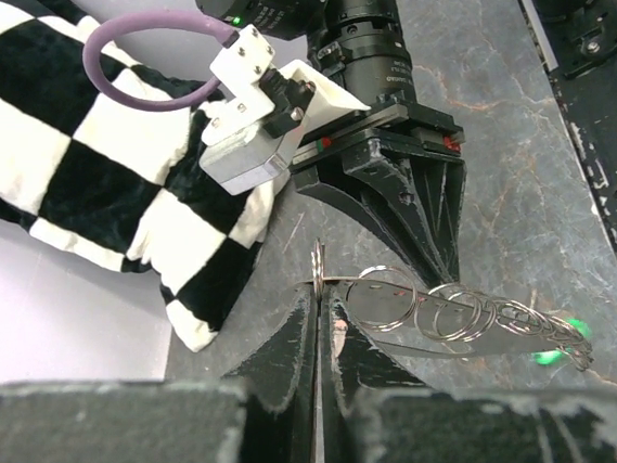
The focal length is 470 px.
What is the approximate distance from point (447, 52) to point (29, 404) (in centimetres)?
67.7

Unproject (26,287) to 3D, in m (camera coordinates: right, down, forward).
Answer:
(-0.439, 0.088, 0.742)

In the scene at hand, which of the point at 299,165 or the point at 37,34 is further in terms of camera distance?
the point at 37,34

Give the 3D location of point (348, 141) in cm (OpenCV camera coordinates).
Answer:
(2.0, -4.5, 23.5)

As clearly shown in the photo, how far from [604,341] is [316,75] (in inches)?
12.43

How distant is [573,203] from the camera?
0.42 m

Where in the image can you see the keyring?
[445, 318]

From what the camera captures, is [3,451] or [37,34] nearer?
[3,451]

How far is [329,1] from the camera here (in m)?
0.27

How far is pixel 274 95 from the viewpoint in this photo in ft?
0.65

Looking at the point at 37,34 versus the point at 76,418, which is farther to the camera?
the point at 37,34

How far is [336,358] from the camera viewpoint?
90 mm

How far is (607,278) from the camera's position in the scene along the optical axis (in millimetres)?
378

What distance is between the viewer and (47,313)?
2.450 ft

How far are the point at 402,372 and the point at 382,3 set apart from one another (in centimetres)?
24.0

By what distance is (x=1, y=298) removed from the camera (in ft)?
2.33

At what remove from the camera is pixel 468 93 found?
57.0 centimetres

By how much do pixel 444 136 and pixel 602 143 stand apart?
0.802ft
